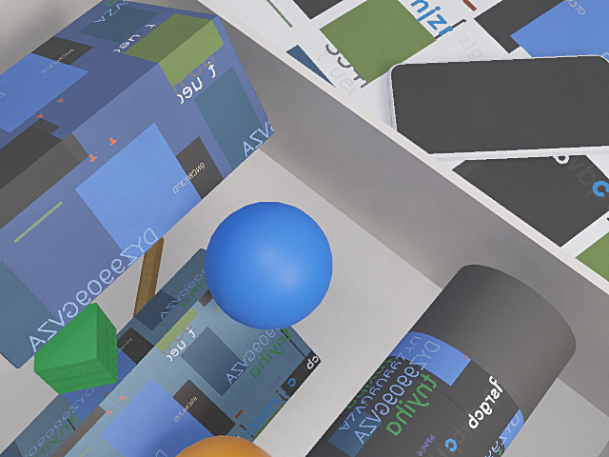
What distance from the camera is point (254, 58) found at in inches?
14.19

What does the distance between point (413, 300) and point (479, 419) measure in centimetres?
15.0

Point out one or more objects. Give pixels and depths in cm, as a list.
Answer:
- ball (268,265): 28.8 cm

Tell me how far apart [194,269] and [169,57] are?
0.363ft

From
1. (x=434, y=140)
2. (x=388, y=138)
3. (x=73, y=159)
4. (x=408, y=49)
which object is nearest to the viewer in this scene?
(x=73, y=159)

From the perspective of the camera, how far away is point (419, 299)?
416 millimetres

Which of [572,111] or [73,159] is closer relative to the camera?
[73,159]

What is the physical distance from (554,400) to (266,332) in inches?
6.58

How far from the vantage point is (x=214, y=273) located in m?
0.30

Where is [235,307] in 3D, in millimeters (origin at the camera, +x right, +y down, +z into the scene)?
(-29, 33, 298)

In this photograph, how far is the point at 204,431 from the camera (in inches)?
13.54

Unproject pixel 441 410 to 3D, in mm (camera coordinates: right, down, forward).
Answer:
(51, 68, 267)

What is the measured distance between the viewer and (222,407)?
0.35 metres

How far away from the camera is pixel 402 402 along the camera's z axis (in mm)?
271

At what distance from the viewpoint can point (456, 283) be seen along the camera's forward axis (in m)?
0.31

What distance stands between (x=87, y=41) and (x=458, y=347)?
0.22 meters

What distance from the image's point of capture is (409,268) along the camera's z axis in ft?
1.39
